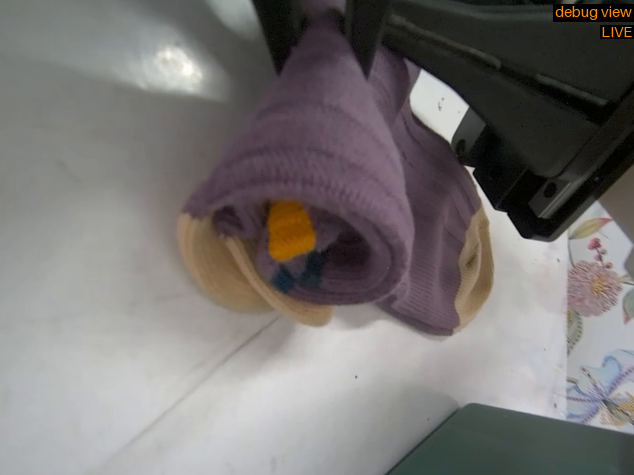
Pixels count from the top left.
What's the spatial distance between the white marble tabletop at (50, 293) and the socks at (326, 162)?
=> 5.6 centimetres
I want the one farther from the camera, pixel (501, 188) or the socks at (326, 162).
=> Pixel (501, 188)
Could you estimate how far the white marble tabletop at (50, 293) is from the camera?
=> 6.1 centimetres
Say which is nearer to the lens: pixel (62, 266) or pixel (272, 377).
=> Pixel (62, 266)
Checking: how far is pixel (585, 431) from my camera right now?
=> 14.3 centimetres
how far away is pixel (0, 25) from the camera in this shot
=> 6.3 centimetres
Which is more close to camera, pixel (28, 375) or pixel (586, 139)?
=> Pixel (28, 375)
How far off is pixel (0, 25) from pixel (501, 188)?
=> 16.5 centimetres
